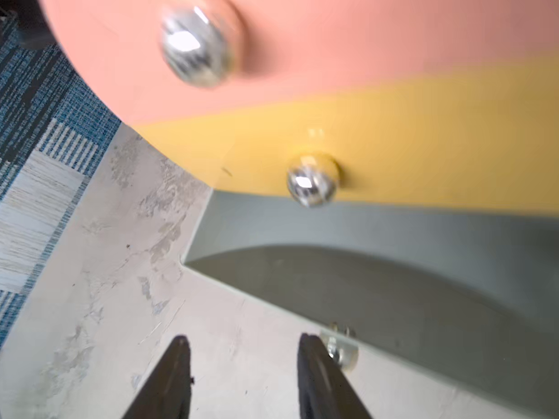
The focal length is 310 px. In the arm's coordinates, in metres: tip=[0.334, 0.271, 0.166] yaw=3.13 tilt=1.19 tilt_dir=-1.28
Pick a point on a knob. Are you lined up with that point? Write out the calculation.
Knob: pixel (314, 170)
Going straight down, the gripper lands at: (389, 389)
Gap right in the image ≈ 0.031 m, after correcting for the viewing angle (in raw pixels, the point is left of the landing spot)
Gap up in the image ≈ 0.053 m
Image right, in the arm's axes = (cos(yaw), sin(yaw)) = (cos(3.13), sin(3.13)) = (-1.000, 0.012)
Image up, in the arm's axes = (-sin(yaw), cos(yaw)) = (-0.012, -1.000)
Move = gap right × image right + gap up × image up = 0.031 × (-1.000, 0.012) + 0.053 × (-0.012, -1.000) = (-0.032, -0.053) m
Target = tip + move = (0.334, 0.271) + (-0.032, -0.053) = (0.302, 0.218) m
Length of the move = √((-0.032)² + (-0.053)²) = 0.062 m
Lined up (within 0.02 m)? 0.062 ≥ 0.02, so no
